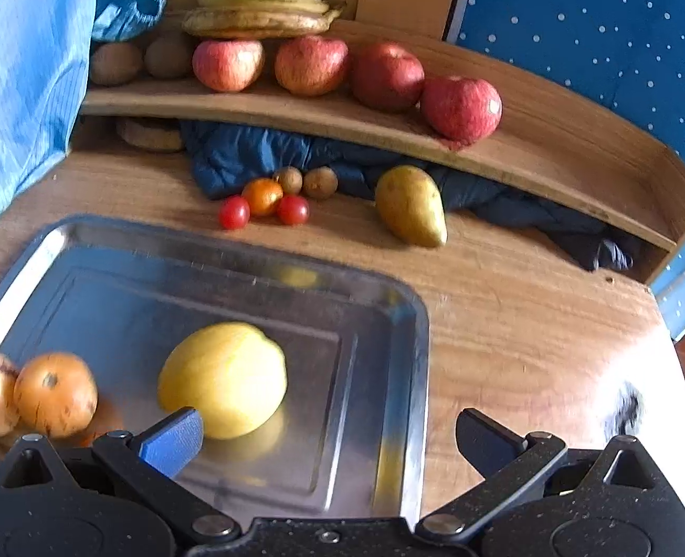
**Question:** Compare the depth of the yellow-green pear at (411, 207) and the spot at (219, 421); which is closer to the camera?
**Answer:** The closer one is the spot at (219, 421).

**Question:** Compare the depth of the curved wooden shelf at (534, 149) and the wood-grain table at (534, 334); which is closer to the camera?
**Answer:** The closer one is the wood-grain table.

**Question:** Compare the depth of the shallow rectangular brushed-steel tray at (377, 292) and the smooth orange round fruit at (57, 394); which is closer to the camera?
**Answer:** The closer one is the smooth orange round fruit.

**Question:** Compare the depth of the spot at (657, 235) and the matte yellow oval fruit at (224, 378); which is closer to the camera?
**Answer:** The closer one is the matte yellow oval fruit at (224, 378).

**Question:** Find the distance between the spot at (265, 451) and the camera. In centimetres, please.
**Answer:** Maybe 19.0 centimetres.

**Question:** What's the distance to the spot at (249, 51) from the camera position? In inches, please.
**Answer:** About 11.6 inches.

